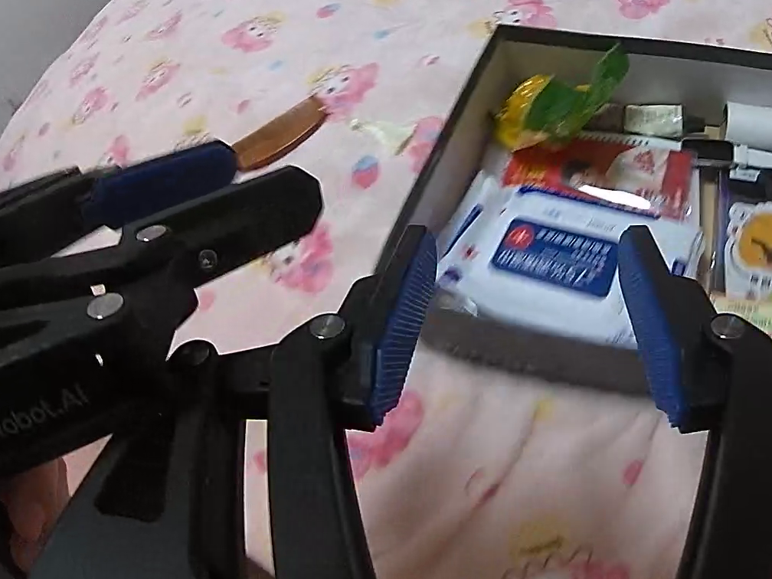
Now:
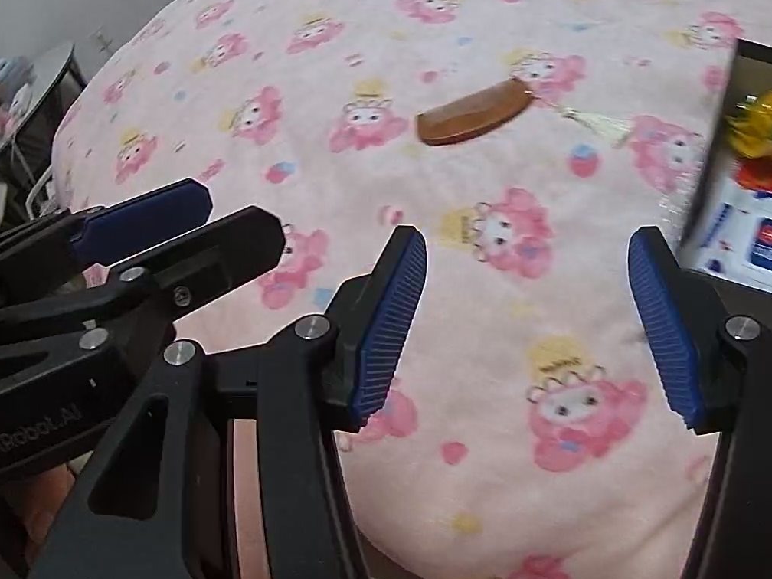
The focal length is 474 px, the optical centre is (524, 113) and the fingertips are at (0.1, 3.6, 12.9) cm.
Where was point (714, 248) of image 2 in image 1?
[455, 257]
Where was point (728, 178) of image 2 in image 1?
[488, 175]
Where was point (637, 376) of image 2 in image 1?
[413, 386]
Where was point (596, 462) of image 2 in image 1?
[380, 471]
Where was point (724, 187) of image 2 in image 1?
[482, 186]
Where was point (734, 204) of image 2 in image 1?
[487, 204]
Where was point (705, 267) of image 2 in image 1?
[443, 278]
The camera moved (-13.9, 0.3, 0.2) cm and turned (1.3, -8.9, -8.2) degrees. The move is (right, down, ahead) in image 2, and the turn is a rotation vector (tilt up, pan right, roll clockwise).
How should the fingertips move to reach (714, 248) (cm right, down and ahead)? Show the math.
Match in image 1: (455, 257)
Lens distortion: too large to triangulate
Depth by eye ≈ 28.8 cm
Right of the camera ≈ 12.6 cm
Down from the camera ≈ 8.9 cm
From the fingertips = (right, down, depth) − fingertips = (12.6, 8.9, 28.8) − (0.1, 3.6, 12.9) = (12.5, 5.3, 15.9) cm
Between the fingers? no
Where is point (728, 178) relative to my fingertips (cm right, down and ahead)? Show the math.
Match in image 1: (488, 175)
Lens distortion: too large to triangulate
Depth by eye ≈ 34.4 cm
Right of the camera ≈ 16.0 cm
Down from the camera ≈ 5.0 cm
From the fingertips = (right, down, depth) − fingertips = (16.0, 5.0, 34.4) − (0.1, 3.6, 12.9) = (15.9, 1.4, 21.5) cm
Between the fingers? no
